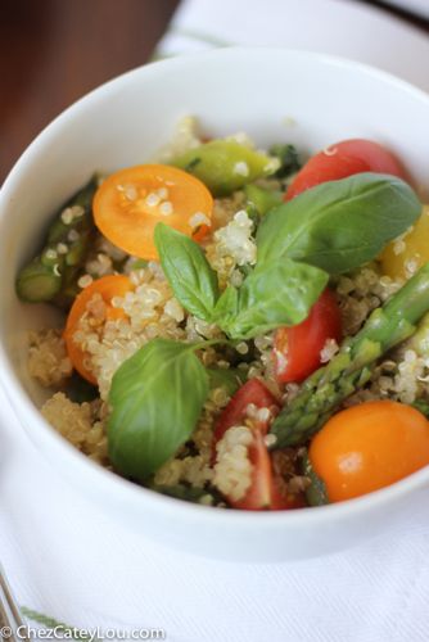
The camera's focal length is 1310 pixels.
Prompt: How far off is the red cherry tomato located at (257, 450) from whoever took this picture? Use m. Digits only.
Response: 0.277

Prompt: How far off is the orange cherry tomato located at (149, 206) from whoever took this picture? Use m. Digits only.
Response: 0.316

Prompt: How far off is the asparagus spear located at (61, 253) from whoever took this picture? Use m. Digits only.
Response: 0.317

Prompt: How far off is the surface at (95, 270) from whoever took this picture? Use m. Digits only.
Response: 0.323

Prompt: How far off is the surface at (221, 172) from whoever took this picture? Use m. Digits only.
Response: 0.331

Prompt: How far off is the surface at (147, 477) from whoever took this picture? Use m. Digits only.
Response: 0.280

